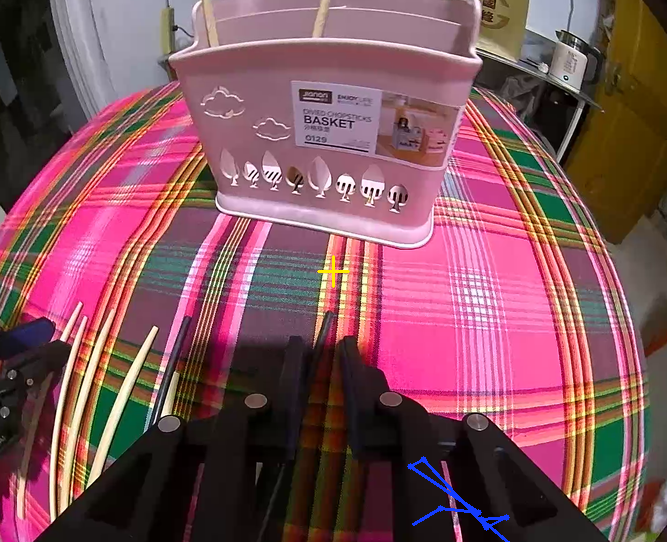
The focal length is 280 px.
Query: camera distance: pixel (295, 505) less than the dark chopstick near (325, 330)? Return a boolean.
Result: true
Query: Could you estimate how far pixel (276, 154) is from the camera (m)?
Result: 0.136 m
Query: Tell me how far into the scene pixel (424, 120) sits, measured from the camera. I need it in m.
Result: 0.100 m
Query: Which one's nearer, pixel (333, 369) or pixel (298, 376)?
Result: pixel (298, 376)
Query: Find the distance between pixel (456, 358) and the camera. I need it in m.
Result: 0.123 m
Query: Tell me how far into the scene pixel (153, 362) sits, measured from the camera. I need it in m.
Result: 0.119 m
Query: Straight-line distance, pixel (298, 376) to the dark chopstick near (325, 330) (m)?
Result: 0.045 m
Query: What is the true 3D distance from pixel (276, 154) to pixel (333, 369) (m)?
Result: 0.109 m
